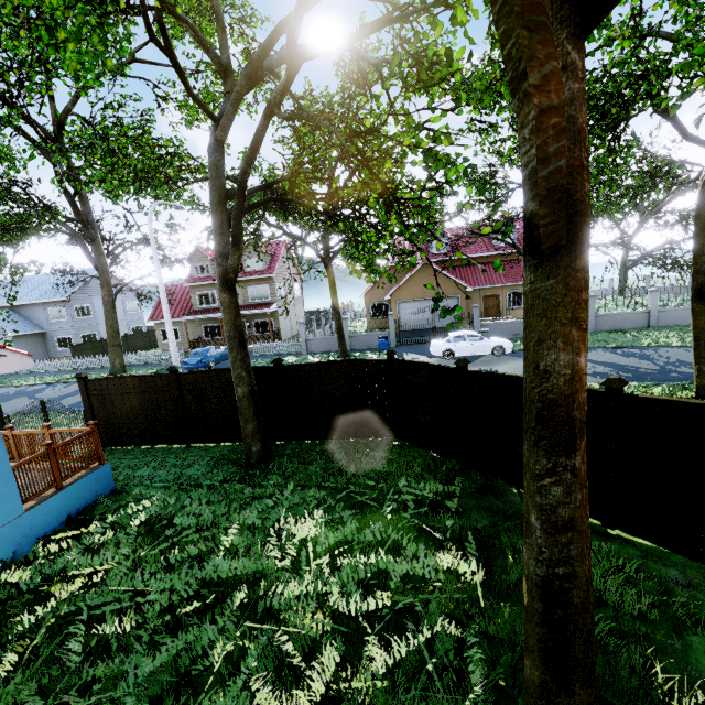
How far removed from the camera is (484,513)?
676 centimetres

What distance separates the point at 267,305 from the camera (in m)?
30.1

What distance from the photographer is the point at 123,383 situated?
11.3m

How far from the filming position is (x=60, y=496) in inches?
294

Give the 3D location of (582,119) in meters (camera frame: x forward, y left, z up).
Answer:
(2.40, -1.56, 1.59)

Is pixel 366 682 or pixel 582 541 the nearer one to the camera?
pixel 582 541

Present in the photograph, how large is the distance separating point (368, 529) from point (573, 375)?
5.02 meters

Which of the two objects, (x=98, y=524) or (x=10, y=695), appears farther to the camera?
(x=98, y=524)

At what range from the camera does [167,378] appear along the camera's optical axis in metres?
11.0

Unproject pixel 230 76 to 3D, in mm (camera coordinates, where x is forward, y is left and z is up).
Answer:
(9164, 3164, 7174)

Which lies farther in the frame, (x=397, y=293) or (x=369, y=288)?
(x=369, y=288)

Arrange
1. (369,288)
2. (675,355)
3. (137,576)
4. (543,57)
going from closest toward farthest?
1. (543,57)
2. (137,576)
3. (675,355)
4. (369,288)

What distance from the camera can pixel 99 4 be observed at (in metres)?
6.48

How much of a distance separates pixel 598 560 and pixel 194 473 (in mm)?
8897

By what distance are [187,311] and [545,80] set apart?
35.5 m

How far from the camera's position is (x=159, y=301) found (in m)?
35.0

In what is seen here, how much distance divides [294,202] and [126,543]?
26.4 ft

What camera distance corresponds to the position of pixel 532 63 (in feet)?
6.66

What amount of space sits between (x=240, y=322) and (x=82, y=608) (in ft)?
20.3

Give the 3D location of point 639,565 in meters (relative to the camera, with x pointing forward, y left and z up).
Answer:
(5.25, -4.28, -3.18)

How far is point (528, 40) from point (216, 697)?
6312mm

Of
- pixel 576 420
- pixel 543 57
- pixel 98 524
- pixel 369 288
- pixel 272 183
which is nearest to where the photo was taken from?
pixel 543 57

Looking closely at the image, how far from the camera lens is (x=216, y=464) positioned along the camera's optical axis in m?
9.72
